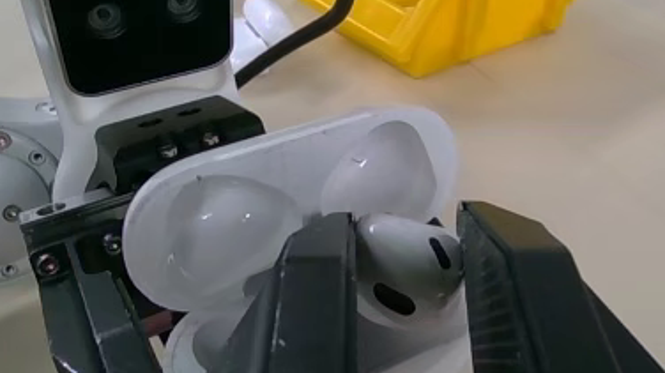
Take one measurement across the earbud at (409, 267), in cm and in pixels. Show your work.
Real size: about 1.4 cm
Endpoints: (409, 220), (409, 320)
Apparent size = 320 - 220 = 100 px
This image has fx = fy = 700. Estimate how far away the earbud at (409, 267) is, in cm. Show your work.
Depth = focal length * real size / apparent size = 700 * 1.4 / 100 = 9.8 cm
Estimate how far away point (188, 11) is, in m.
0.15
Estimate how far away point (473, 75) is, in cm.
41.9
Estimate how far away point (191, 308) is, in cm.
12.4
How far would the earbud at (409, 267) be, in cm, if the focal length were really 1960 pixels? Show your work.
Depth = focal length * real size / apparent size = 1960 * 1.4 / 100 = 27.4 cm
